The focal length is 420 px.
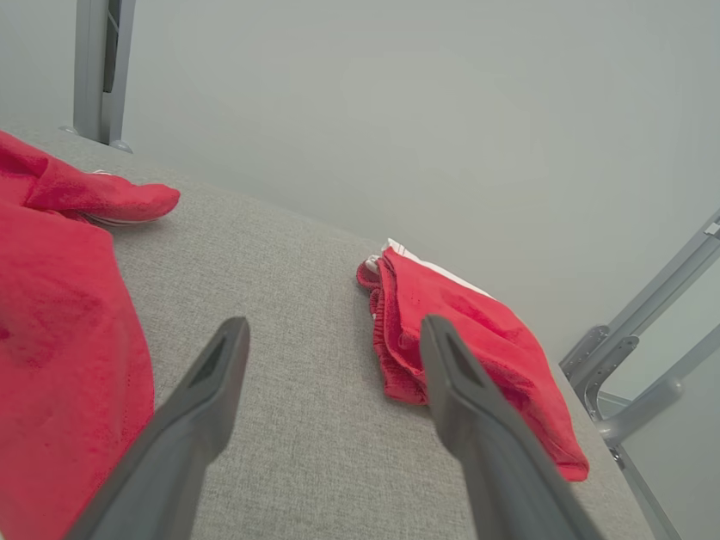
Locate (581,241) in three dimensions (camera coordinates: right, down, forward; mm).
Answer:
(386, -50, 773)

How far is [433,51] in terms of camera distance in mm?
600

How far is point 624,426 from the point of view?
0.823 metres

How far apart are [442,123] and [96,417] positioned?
2.043 ft

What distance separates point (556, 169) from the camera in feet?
2.296

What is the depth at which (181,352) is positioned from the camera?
0.708 ft

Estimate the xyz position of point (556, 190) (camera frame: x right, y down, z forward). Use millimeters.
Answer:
(321, -130, 720)

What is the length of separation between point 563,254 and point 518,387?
60.7 cm

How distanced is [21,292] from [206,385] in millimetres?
111

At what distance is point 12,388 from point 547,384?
0.285 metres

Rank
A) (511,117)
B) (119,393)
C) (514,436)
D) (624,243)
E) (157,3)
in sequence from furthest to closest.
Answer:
(624,243), (511,117), (157,3), (119,393), (514,436)

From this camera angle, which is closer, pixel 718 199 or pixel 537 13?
pixel 537 13

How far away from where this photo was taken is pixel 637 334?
0.867 m

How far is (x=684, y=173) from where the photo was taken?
0.709 meters

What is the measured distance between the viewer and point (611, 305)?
0.850 meters

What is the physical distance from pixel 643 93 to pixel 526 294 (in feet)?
1.232

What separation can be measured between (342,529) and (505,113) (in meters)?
0.622

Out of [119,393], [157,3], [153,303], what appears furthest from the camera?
[157,3]

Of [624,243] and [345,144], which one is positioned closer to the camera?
[345,144]

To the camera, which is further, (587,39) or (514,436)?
(587,39)

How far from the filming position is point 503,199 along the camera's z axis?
2.381 ft

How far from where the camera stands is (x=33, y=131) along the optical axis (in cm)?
35.9

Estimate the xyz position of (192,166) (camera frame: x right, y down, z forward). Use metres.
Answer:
(-0.273, -0.168, 0.675)
